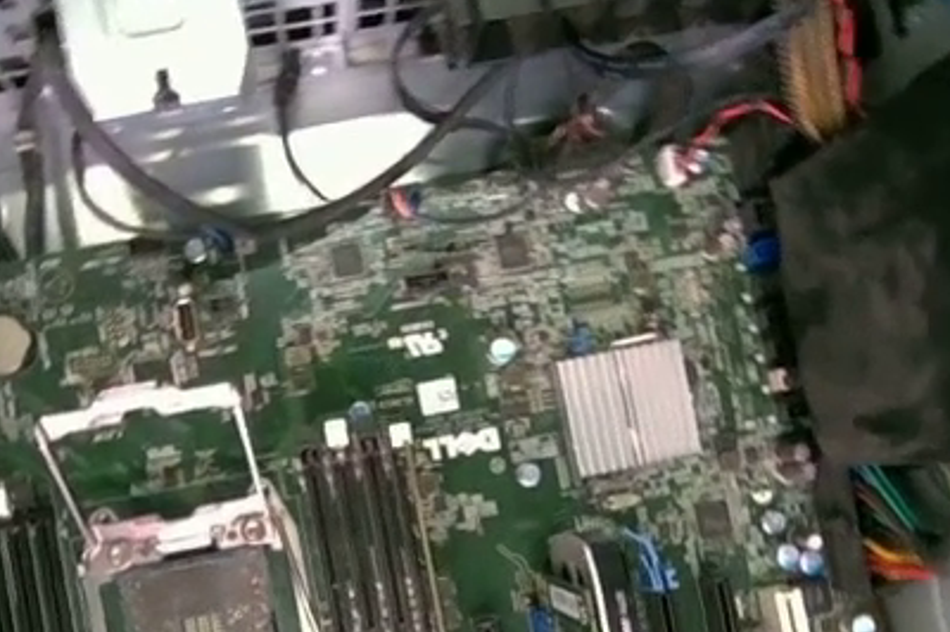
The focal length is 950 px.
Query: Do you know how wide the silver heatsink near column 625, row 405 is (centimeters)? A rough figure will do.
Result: 4 cm
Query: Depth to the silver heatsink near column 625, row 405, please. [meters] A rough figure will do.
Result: 0.33 m
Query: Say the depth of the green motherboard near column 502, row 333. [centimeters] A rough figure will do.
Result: 33 cm
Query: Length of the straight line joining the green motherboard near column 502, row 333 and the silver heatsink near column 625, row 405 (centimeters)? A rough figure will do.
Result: 5 cm
